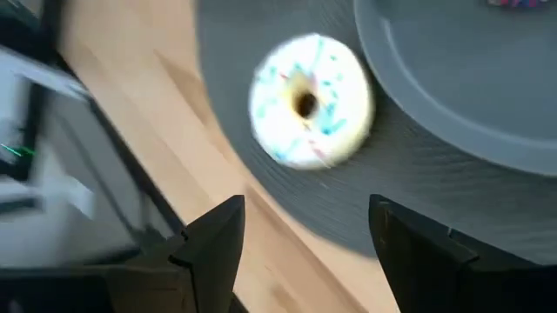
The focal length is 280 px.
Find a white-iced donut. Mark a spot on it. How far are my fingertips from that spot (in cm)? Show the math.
Where the fingertips would meet: pixel (309, 206), depth ≈ 10.9 cm
White-iced donut: pixel (312, 104), depth ≈ 17.5 cm
Ahead = object depth - fingertip depth = 17.5 - 10.9 = 6.6 cm
Right of the fingertips ≈ 0.8 cm
Down from the fingertips ≈ -5.1 cm
Distance = √(ahead² + right² + down²) = √(6.6² + 0.8² + (-5.1)²) = 8.4 cm
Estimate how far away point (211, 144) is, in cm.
26.6
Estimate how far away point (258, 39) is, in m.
0.22
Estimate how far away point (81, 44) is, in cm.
40.8
